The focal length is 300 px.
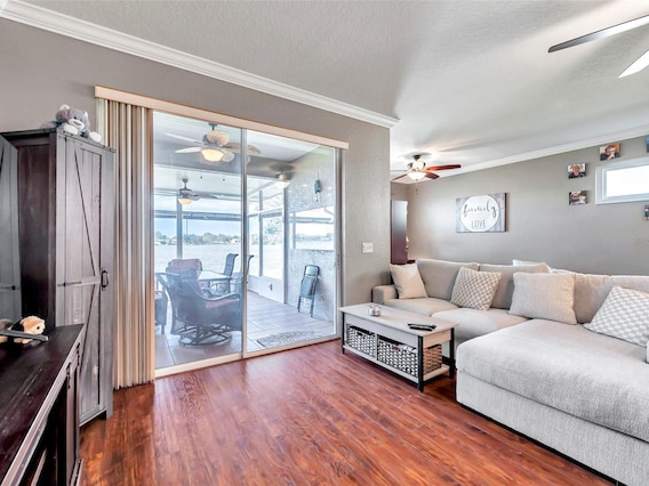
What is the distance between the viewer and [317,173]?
4.17 m

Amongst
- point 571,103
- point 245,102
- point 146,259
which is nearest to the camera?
point 146,259

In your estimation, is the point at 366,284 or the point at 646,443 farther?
the point at 366,284

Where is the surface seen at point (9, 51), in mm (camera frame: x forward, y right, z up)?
(1956, -2153, 1308)

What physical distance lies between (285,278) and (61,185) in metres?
3.28

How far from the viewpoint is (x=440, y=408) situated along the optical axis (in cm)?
223

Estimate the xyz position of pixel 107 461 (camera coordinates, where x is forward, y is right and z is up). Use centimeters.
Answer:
(159, -119, -120)

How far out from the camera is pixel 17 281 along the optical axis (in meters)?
1.50

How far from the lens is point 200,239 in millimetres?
2873

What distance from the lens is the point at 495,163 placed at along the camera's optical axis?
19.4 feet

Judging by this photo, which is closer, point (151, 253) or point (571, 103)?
point (151, 253)

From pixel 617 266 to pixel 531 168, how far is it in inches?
78.1

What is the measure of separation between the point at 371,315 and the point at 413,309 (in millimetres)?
689

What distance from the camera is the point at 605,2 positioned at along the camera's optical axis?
2.06 meters

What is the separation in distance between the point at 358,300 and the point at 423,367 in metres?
1.41

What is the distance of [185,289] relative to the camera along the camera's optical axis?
2.86m

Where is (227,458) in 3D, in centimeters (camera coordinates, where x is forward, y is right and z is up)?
(167, -55, -122)

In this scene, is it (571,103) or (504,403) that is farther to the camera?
(571,103)

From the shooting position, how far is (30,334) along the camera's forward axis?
4.24 feet

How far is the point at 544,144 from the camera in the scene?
16.4 ft

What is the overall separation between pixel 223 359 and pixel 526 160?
19.3 ft

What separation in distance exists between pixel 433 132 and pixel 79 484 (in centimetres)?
503

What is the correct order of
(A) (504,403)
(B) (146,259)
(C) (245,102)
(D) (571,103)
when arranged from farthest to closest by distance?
(D) (571,103), (C) (245,102), (B) (146,259), (A) (504,403)
